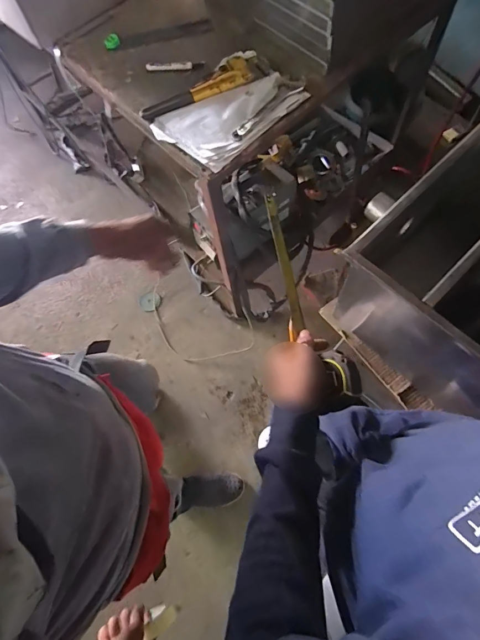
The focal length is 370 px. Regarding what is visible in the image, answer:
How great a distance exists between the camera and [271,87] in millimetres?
850

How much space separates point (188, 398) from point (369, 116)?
1150 mm

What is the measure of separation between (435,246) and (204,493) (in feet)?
3.231

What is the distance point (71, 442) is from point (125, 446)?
8.9cm

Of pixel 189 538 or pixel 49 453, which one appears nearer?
pixel 49 453

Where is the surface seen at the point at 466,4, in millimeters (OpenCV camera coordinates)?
(702, -978, 1157)

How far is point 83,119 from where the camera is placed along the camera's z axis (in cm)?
188.0

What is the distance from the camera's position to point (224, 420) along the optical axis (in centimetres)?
136.3

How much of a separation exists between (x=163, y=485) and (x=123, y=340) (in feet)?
3.276

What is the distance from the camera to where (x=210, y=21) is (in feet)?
3.110

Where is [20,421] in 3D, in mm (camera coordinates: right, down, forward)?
(-179, 83, 305)

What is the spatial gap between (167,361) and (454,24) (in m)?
1.488

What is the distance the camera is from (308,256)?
1408 millimetres

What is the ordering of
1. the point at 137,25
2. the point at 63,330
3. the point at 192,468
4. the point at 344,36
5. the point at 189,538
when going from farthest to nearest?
1. the point at 63,330
2. the point at 192,468
3. the point at 189,538
4. the point at 137,25
5. the point at 344,36

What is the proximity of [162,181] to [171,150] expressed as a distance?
968 mm

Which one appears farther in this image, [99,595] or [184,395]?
[184,395]

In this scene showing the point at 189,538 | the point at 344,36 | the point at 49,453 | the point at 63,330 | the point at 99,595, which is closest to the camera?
the point at 49,453

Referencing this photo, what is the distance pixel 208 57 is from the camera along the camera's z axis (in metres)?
0.984

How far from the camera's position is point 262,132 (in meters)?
0.813

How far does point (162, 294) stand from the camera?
1.537 m

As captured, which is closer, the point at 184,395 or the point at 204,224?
the point at 204,224

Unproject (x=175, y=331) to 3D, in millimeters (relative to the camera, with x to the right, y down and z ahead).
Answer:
(-256, 45, 1469)

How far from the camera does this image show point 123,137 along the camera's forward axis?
5.519 ft
